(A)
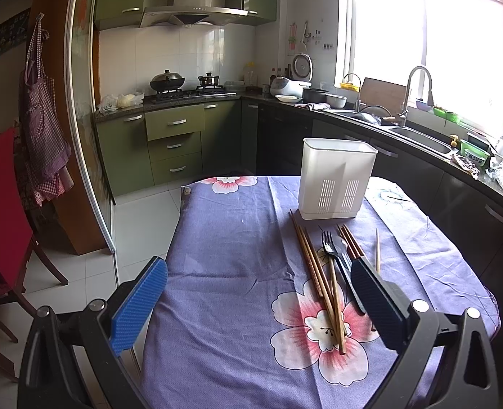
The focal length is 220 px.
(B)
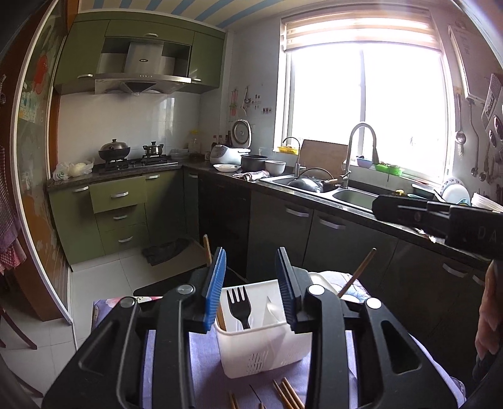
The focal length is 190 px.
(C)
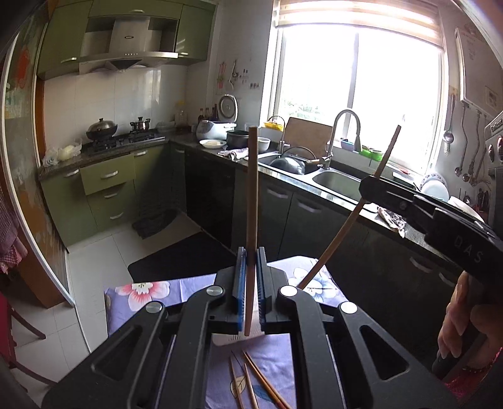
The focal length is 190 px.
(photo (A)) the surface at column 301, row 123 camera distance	133 centimetres
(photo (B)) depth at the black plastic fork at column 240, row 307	19 centimetres
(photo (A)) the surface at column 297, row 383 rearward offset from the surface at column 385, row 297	12 centimetres
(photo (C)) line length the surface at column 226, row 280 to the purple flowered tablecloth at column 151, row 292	45 centimetres
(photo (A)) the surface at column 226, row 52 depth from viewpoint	203 centimetres
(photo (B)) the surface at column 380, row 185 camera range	105 centimetres
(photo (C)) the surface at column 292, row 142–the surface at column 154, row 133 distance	136 centimetres
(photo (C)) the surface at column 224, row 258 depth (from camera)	151 centimetres
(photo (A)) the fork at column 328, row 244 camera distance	39 centimetres
